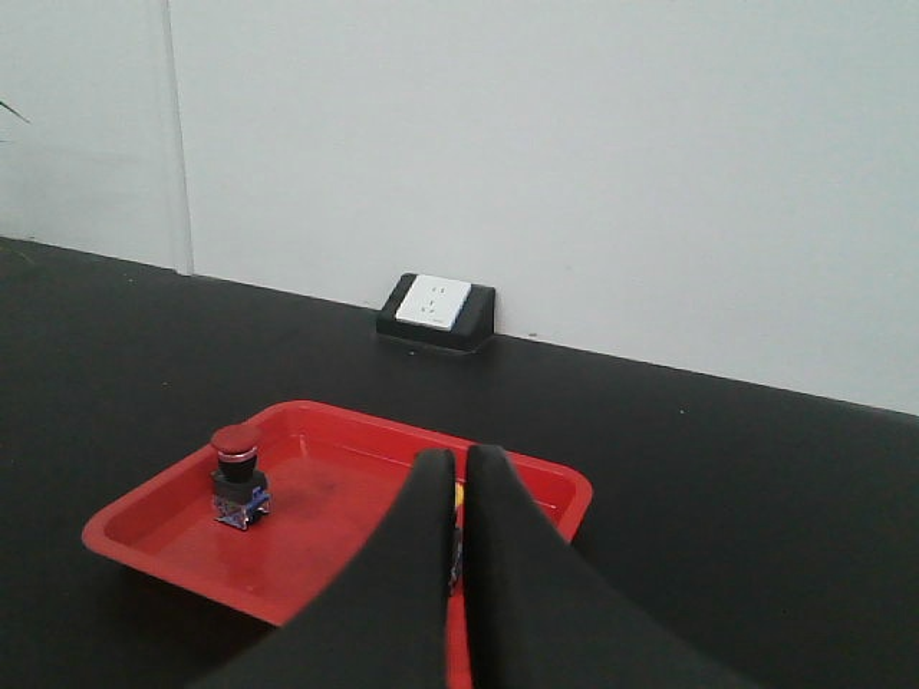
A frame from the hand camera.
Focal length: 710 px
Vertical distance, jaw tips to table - 0.30 m
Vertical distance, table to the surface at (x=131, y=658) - 0.00 m
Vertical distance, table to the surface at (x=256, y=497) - 0.03 m
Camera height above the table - 0.37 m
